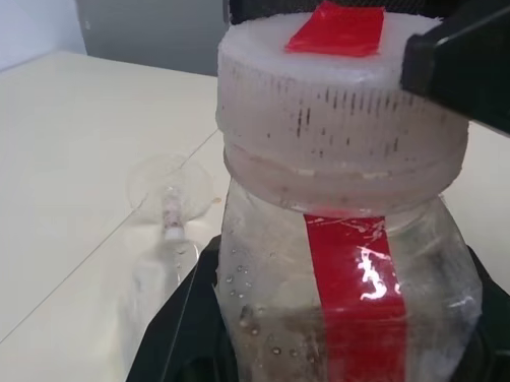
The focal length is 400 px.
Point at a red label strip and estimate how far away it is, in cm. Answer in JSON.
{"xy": [363, 306], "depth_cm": 5.5}
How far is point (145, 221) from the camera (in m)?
0.344
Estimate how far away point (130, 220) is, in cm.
34.4
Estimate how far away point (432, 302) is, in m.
0.057
